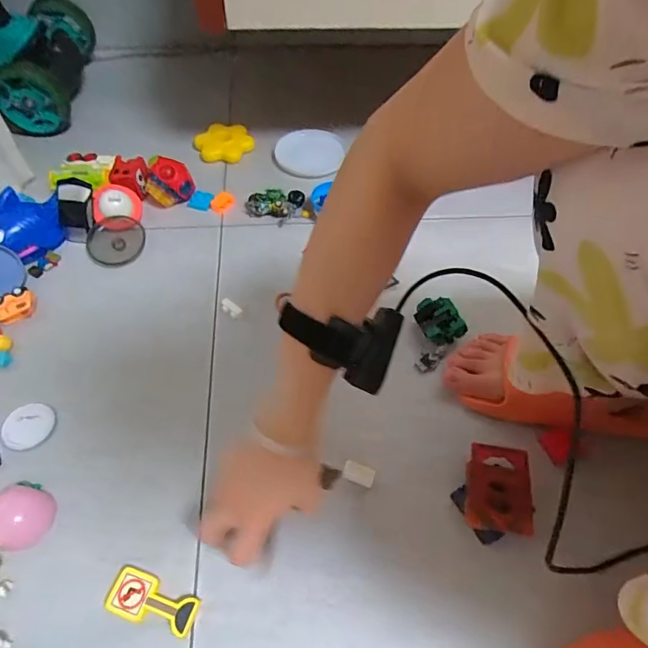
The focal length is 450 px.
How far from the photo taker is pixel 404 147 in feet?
0.841

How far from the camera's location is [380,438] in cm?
49.2

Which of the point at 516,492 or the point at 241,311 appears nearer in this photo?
the point at 516,492

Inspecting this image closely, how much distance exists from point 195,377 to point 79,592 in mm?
235

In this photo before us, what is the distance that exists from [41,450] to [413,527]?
402 mm

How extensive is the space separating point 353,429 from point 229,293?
250 mm

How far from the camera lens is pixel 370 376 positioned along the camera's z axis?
1.188ft

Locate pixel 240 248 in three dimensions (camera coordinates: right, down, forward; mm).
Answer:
(-125, -112, 664)

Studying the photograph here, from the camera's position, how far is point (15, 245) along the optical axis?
2.072ft

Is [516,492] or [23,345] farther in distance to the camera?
[23,345]

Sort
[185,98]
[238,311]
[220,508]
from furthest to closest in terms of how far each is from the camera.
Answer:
[185,98] → [238,311] → [220,508]

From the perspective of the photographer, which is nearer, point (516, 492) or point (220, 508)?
point (220, 508)

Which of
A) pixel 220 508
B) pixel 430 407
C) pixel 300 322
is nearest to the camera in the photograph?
pixel 300 322

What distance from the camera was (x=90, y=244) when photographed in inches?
25.19

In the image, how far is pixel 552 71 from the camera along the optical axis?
0.533 feet

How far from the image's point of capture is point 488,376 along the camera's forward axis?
0.521 m

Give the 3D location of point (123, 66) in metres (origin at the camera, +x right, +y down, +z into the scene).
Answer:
(-0.445, -0.573, 0.995)

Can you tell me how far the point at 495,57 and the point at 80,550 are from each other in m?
0.512

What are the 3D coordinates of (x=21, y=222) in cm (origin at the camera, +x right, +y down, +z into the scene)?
(-42.2, -14.2, 62.5)

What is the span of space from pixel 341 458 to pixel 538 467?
0.214 meters

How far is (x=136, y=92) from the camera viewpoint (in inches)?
40.22

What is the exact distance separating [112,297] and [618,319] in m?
0.589

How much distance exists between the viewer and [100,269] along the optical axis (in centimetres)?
63.5
